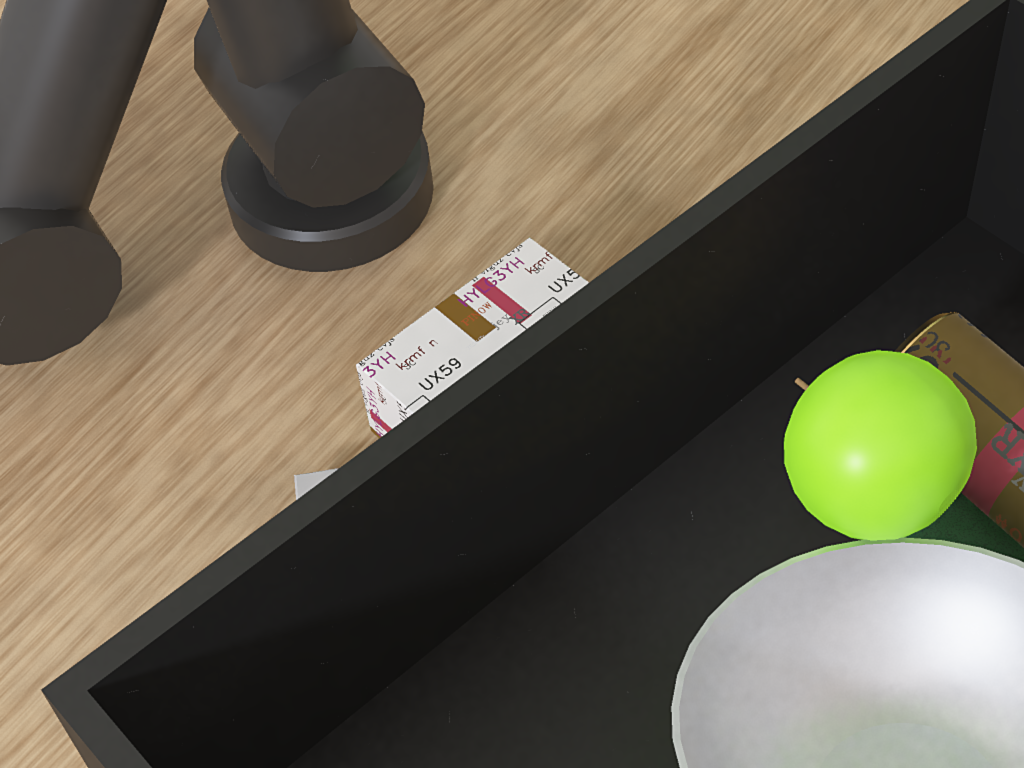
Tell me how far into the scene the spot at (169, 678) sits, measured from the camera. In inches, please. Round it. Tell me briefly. Looks like 29 inches.
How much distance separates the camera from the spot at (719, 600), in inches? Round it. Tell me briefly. The camera is 35 inches from the spot at (719, 600).
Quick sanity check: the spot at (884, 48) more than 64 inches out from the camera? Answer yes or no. No.
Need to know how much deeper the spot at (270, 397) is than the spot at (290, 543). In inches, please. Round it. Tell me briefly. 10 inches farther.
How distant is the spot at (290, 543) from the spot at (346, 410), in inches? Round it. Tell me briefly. About 10 inches.
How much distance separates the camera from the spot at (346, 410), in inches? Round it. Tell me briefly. Depth: 39 inches.
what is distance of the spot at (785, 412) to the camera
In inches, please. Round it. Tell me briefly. 38 inches or so.
